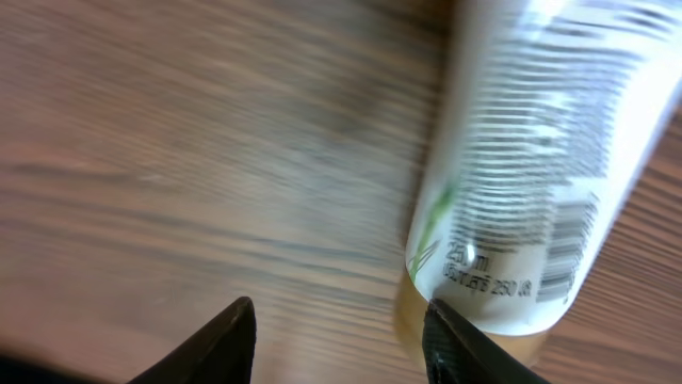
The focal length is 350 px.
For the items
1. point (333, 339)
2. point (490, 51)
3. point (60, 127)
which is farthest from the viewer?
point (333, 339)

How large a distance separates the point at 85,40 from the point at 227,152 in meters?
0.058

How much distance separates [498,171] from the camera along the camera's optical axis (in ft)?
0.342

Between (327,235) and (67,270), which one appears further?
(67,270)

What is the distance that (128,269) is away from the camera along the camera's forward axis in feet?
0.576

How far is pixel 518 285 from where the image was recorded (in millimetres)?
118

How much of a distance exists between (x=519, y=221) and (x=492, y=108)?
37 millimetres

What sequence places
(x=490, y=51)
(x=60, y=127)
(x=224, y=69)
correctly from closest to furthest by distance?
(x=490, y=51) → (x=224, y=69) → (x=60, y=127)

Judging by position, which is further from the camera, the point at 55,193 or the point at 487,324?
the point at 55,193

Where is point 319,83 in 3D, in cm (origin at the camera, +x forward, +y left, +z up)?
(11.1, 0.6, 3.4)

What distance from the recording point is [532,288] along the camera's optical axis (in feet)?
0.391

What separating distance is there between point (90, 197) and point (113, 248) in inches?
1.14

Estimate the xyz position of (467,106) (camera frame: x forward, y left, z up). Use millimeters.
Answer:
(102, -38, 25)

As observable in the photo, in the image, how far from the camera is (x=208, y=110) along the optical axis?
0.122 metres

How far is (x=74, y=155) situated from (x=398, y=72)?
0.135 meters

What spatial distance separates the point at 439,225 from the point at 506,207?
2.2 centimetres

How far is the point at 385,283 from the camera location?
15.3 centimetres

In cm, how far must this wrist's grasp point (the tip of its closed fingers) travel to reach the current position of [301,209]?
5.4

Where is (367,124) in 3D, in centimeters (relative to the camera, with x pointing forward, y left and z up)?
(11.6, -1.0, 2.2)

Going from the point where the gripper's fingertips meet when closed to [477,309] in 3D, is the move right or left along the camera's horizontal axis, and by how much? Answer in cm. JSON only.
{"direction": "right", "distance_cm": 4.9}

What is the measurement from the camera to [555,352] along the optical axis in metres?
0.161

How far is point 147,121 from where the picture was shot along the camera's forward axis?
0.128m

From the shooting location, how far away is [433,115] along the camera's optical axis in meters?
0.111

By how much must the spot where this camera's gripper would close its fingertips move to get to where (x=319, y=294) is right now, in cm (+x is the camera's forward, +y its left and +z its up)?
(6.9, 0.9, -1.5)

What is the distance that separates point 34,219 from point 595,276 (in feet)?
0.824

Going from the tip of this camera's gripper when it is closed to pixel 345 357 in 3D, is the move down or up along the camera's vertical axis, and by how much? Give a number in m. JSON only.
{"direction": "down", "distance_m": 0.056}

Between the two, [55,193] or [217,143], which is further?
[55,193]
